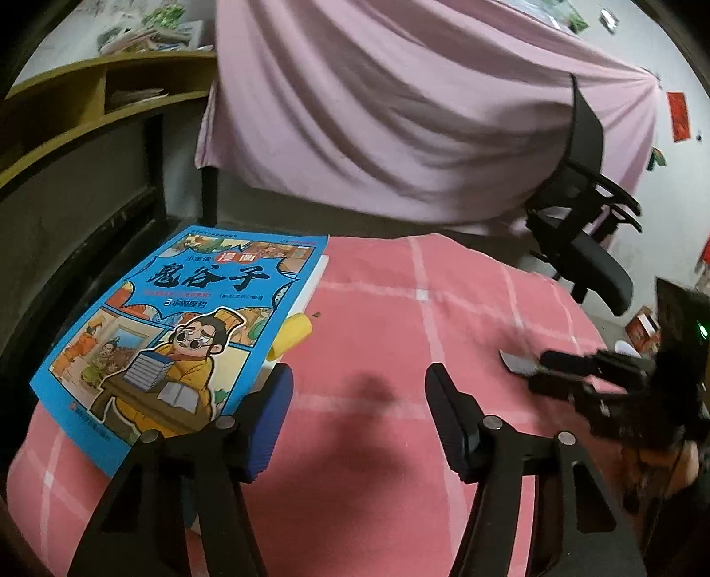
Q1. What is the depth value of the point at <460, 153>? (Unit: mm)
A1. 779 mm

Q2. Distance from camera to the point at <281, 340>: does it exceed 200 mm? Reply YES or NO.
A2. NO

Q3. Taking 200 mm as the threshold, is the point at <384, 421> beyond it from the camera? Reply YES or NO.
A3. NO

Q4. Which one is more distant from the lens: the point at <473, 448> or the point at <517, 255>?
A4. the point at <517, 255>

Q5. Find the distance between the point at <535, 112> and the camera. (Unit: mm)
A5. 630 mm

